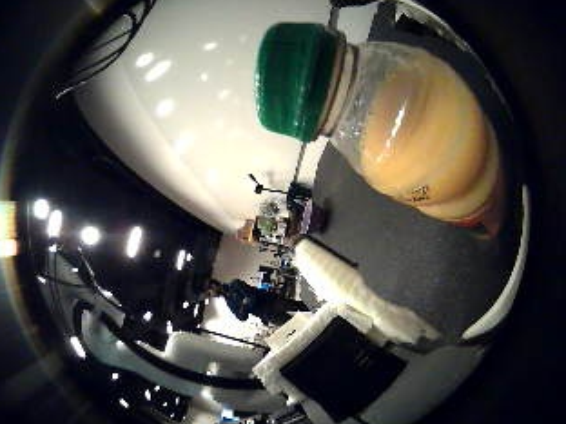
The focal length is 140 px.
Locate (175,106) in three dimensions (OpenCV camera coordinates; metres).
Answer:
(-0.757, -0.738, 0.670)

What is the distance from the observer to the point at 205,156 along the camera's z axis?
3.918 feet

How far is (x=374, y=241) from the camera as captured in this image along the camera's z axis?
0.829ft

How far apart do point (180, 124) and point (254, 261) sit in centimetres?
500.1

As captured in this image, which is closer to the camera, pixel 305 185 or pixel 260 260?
pixel 305 185

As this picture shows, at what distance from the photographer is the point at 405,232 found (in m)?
0.17

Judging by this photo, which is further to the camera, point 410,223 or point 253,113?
point 253,113

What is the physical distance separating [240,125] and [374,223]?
949 millimetres

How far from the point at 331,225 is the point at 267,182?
3.344 feet

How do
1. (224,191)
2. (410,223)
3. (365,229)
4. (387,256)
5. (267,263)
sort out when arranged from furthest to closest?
(267,263) → (224,191) → (365,229) → (387,256) → (410,223)

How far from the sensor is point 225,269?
5.00 metres

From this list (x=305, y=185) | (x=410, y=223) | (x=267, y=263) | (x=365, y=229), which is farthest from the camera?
(x=267, y=263)

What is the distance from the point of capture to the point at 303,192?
139.7 cm

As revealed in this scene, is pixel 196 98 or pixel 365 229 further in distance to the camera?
pixel 196 98

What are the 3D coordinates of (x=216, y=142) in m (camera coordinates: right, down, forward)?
(-0.533, -0.560, 1.003)

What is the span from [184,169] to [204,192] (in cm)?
57.9

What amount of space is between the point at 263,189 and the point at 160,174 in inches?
70.22

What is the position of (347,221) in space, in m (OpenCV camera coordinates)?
(0.191, 0.030, 0.400)

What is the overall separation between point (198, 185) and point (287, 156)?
4.779ft

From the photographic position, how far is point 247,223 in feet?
8.89

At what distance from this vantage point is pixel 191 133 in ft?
3.03

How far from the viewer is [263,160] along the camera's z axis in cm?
112.8

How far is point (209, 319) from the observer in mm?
3995
